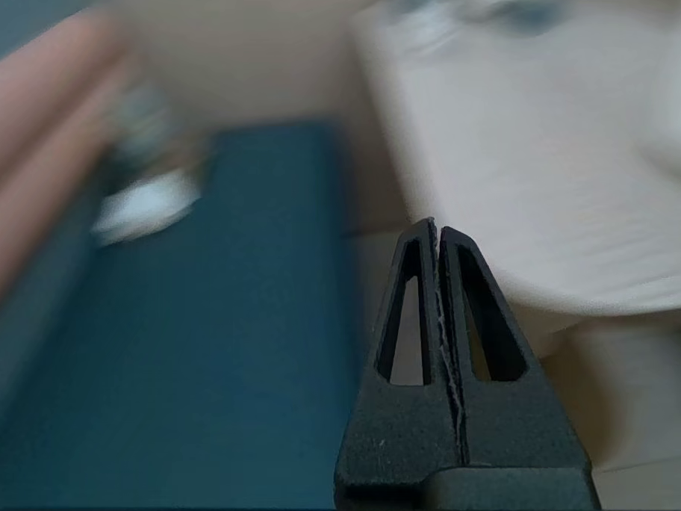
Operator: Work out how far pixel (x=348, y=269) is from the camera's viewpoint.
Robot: It's about 89.5 centimeters away.
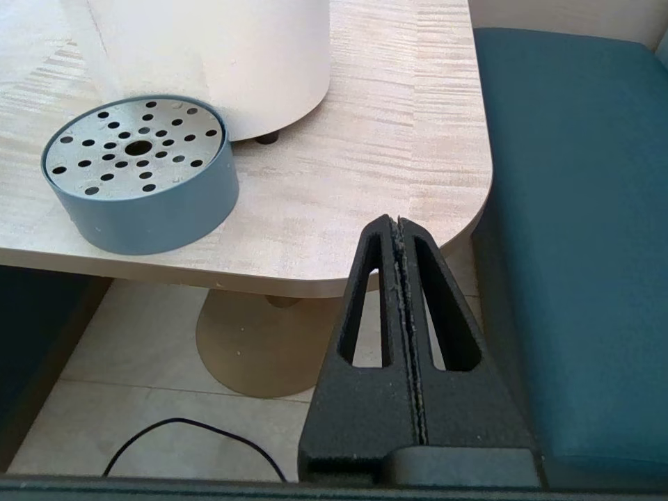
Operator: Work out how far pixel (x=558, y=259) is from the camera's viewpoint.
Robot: It's about 70.4 centimeters away.
